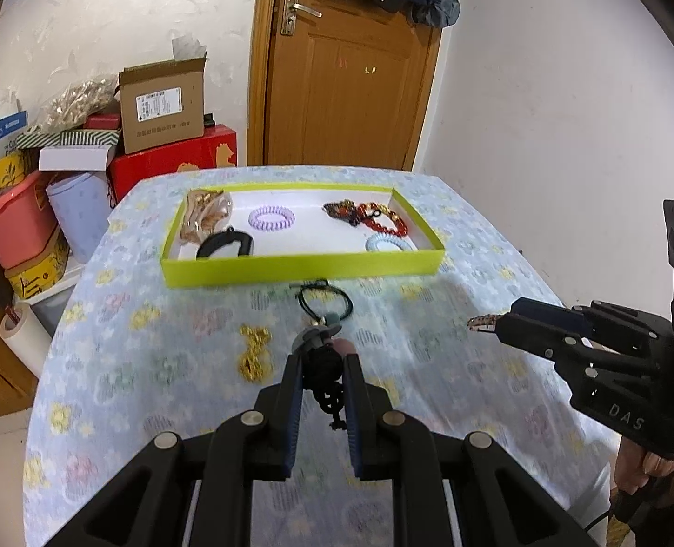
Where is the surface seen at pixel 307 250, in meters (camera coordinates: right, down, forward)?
(-0.031, -0.024, 0.301)

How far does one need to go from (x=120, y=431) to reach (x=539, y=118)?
4.931 feet

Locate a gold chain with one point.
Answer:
(254, 351)

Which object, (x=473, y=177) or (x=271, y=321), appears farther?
(x=473, y=177)

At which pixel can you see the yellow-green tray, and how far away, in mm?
(302, 267), 253 mm

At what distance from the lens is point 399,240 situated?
330 mm

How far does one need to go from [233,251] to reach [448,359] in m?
0.228

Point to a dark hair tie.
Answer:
(325, 369)

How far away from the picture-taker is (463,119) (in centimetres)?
121.5

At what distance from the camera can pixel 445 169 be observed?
142.3cm

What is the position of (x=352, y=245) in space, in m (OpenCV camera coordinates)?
(0.017, -0.031, 0.319)

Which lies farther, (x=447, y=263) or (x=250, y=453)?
(x=447, y=263)

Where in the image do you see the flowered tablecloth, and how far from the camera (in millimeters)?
[163, 341], 190 millimeters

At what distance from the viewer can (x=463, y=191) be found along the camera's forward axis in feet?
4.491

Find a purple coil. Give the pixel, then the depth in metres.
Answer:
[272, 218], 0.340 metres

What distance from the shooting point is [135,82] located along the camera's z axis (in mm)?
479

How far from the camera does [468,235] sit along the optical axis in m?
0.392

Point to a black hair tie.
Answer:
[325, 302]

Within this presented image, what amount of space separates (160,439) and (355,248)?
275 millimetres

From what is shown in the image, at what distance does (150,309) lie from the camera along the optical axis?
0.690ft

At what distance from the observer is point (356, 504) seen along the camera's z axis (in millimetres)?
127

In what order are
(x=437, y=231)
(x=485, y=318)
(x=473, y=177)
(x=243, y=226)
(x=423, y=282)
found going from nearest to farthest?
(x=485, y=318)
(x=423, y=282)
(x=243, y=226)
(x=437, y=231)
(x=473, y=177)

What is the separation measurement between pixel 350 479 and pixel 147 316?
20.4cm
